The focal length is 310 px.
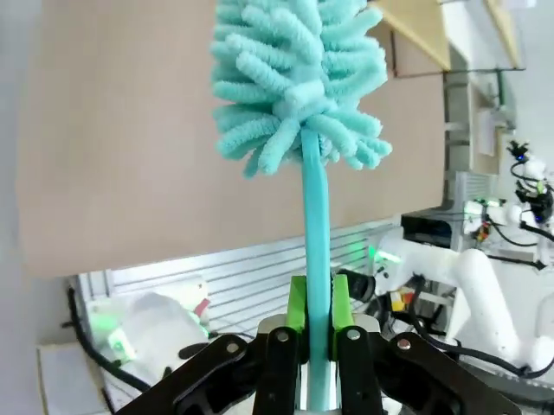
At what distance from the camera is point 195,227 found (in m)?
0.433

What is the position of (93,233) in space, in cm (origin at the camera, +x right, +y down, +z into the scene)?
(-22.6, 2.7, 33.6)

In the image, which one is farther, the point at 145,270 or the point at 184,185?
the point at 145,270

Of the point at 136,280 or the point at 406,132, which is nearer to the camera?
the point at 136,280

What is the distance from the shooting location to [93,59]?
0.306m

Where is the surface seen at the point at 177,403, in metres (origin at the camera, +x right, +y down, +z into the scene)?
(-0.029, 0.056, 0.076)

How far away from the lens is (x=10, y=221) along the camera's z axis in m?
0.841

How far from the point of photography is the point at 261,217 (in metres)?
0.512

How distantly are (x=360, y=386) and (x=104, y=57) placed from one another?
1.359 feet

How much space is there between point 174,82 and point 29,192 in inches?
9.22

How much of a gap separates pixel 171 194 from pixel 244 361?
0.340 m

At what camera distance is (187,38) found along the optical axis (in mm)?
385

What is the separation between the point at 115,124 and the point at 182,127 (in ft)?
0.305

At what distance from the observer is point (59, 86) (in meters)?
0.284

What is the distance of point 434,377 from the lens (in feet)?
0.260

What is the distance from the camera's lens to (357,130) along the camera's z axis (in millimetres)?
137

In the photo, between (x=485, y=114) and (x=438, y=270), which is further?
(x=485, y=114)
